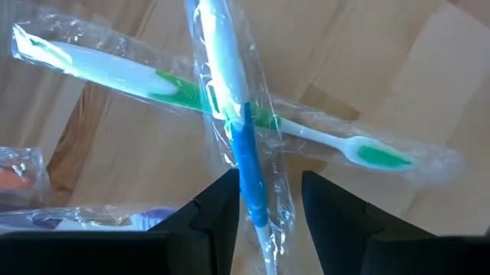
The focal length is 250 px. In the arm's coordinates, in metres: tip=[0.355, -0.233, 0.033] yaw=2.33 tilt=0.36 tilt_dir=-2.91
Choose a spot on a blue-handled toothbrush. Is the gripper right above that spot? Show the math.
Blue-handled toothbrush: at (244, 145)
Going straight down, the gripper lands at: (267, 180)
Gap right in the picture ≈ -0.011 m
Gap up in the picture ≈ 0.016 m
Picture right, in the arm's axes = (cos(yaw), sin(yaw)) = (cos(2.33), sin(2.33)) = (-0.688, 0.725)
Picture up, in the arm's axes = (-sin(yaw), cos(yaw)) = (-0.725, -0.688)
Move = gap right × picture right + gap up × picture up = -0.011 × (-0.688, 0.725) + 0.016 × (-0.725, -0.688) = (-0.004, -0.019) m
Goal = tip + move = (0.355, -0.233) + (-0.004, -0.019) = (0.351, -0.252) m
Distance to move = √((-0.004)² + (-0.019)²) = 0.019 m
Lined up (within 0.02 m)? 0.019 < 0.02, so yes
